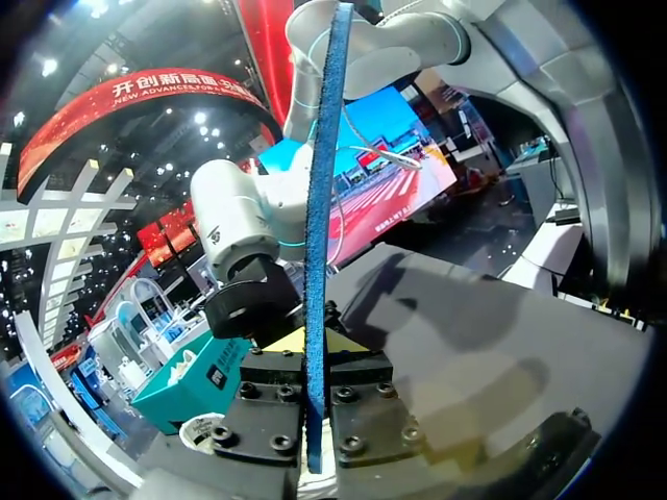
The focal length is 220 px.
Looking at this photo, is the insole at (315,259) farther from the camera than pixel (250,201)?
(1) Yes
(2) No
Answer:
2
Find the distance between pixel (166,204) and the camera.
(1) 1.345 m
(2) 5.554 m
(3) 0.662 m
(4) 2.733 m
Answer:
2
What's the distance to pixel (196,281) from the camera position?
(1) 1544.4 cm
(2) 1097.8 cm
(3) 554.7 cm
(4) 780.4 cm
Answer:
3
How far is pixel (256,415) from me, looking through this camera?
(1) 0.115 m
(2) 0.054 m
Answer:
2
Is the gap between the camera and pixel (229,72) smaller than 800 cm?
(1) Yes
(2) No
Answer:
1
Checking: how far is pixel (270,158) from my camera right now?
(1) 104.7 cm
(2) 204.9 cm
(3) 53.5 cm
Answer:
2
